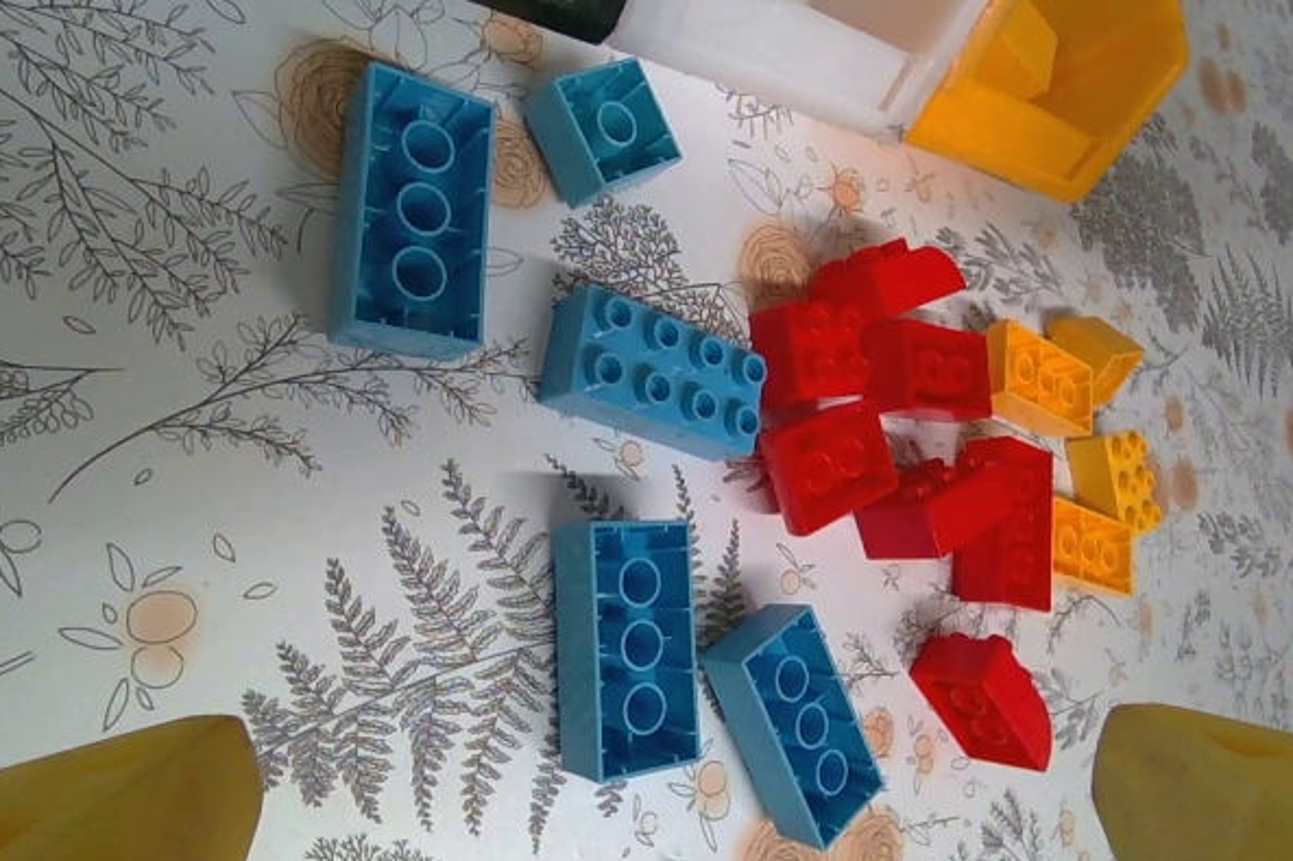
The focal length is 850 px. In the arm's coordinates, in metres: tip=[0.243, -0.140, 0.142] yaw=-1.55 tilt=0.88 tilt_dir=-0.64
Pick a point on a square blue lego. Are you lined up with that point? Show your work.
Square blue lego: at (626, 687)
Where the gripper would land if lowered vertically: (343, 677)
Error right in the picture ≈ 0.065 m
Error up in the picture ≈ -0.004 m
Picture right, in the arm's axes = (cos(yaw), sin(yaw)) = (cos(-1.55), sin(-1.55)) = (0.021, -1.000)
Picture up, in the arm's axes = (-sin(yaw), cos(yaw)) = (1.000, 0.021)
Move = error right × picture right + error up × picture up = 0.065 × (0.021, -1.000) + (-0.004) × (1.000, 0.021) = (-0.003, -0.065) m
Goal = tip + move = (0.243, -0.140) + (-0.003, -0.065) = (0.240, -0.205) m
Length of the move = √((-0.003)² + (-0.065)²) = 0.065 m
Lined up (within 0.02 m)? 0.065 ≥ 0.02, so no
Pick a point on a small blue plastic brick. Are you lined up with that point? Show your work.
Small blue plastic brick: at (598, 125)
Where the gripper would land if lowered vertically: (343, 677)
Error right in the picture ≈ 0.052 m
Error up in the picture ≈ 0.146 m
Picture right, in the arm's axes = (cos(yaw), sin(yaw)) = (cos(-1.55), sin(-1.55)) = (0.021, -1.000)
Picture up, in the arm's axes = (-sin(yaw), cos(yaw)) = (1.000, 0.021)
Move = error right × picture right + error up × picture up = 0.052 × (0.021, -1.000) + 0.146 × (1.000, 0.021) = (0.147, -0.049) m
Goal = tip + move = (0.243, -0.140) + (0.147, -0.049) = (0.390, -0.189) m
Length of the move = √(0.147² + (-0.049)²) = 0.155 m
Lined up (within 0.02 m)? 0.155 ≥ 0.02, so no
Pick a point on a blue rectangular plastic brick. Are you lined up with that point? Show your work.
Blue rectangular plastic brick: at (419, 142)
Where the gripper would land if lowered vertically: (343, 677)
Error right in the picture ≈ 0.005 m
Error up in the picture ≈ 0.127 m
Picture right, in the arm's axes = (cos(yaw), sin(yaw)) = (cos(-1.55), sin(-1.55)) = (0.021, -1.000)
Picture up, in the arm's axes = (-sin(yaw), cos(yaw)) = (1.000, 0.021)
Move = error right × picture right + error up × picture up = 0.005 × (0.021, -1.000) + 0.127 × (1.000, 0.021) = (0.127, -0.002) m
Goal = tip + move = (0.243, -0.140) + (0.127, -0.002) = (0.370, -0.142) m
Length of the move = √(0.127² + (-0.002)²) = 0.127 m
Lined up (within 0.02 m)? 0.127 ≥ 0.02, so no
